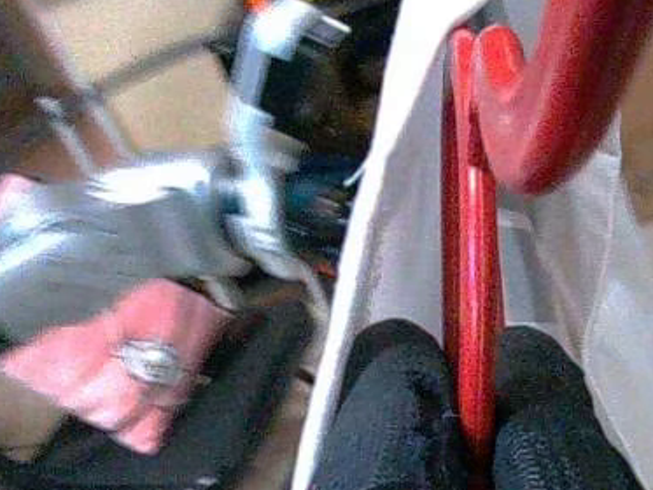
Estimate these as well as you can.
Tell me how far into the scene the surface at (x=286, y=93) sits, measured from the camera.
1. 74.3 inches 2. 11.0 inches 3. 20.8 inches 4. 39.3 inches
2. 11.0 inches
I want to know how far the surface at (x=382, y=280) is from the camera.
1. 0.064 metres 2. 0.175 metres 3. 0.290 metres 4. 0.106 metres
4. 0.106 metres
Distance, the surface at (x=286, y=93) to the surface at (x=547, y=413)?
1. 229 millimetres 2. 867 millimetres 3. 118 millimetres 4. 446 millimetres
1. 229 millimetres
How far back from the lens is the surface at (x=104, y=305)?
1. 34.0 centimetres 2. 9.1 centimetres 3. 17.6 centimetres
1. 34.0 centimetres
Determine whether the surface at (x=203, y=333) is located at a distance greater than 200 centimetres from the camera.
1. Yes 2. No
2. No
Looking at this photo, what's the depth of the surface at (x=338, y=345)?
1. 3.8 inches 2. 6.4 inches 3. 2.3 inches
1. 3.8 inches
